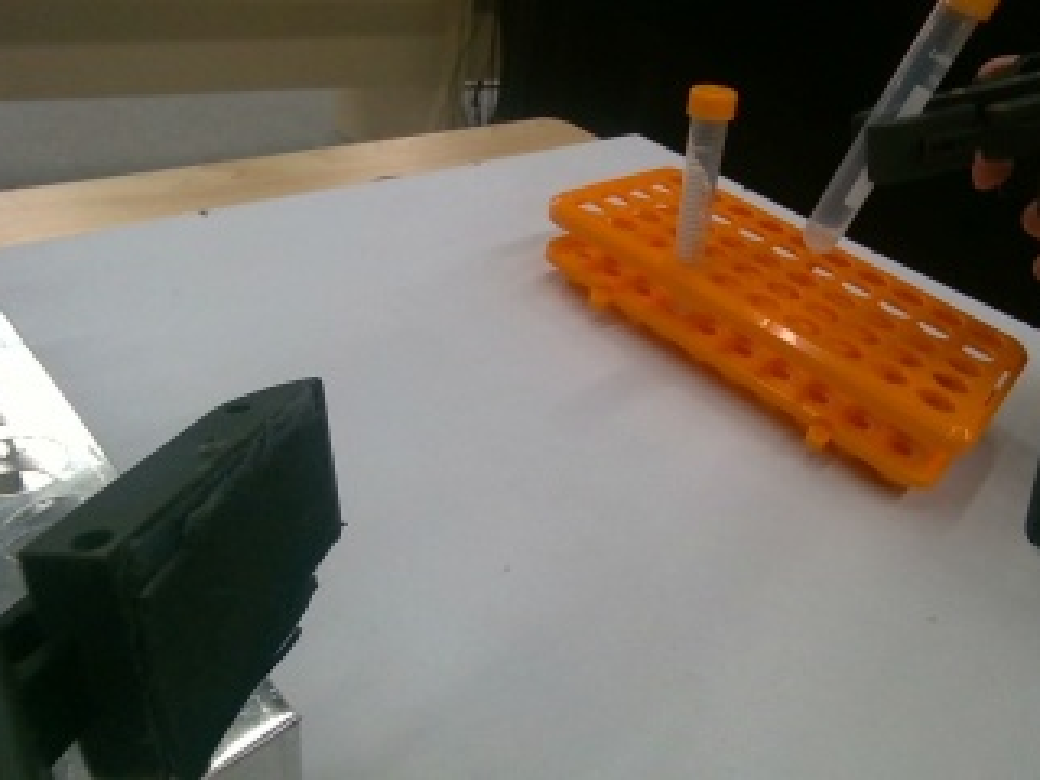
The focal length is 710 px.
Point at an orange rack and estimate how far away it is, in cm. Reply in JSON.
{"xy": [853, 352], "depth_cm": 32.9}
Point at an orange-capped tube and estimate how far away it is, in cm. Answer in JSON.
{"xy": [710, 108], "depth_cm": 31.0}
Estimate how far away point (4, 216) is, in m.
0.382
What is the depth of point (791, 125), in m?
1.182
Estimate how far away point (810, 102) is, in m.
1.143
